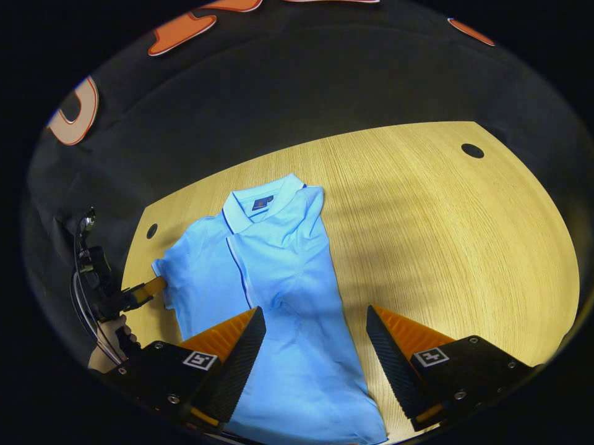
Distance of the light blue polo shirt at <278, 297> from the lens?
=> The camera is 0.239 m from the light blue polo shirt at <278, 297>.
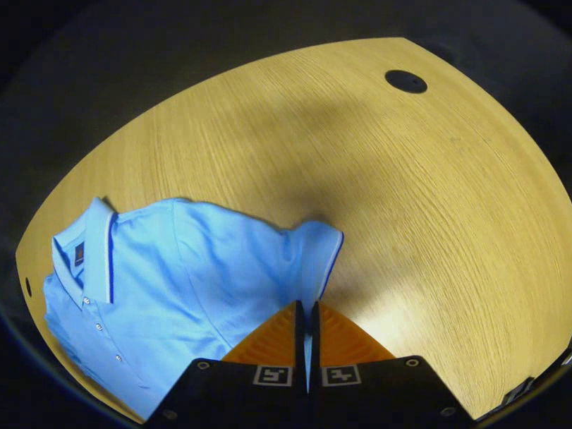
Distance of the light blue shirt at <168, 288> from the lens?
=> The camera is 0.166 m from the light blue shirt at <168, 288>.
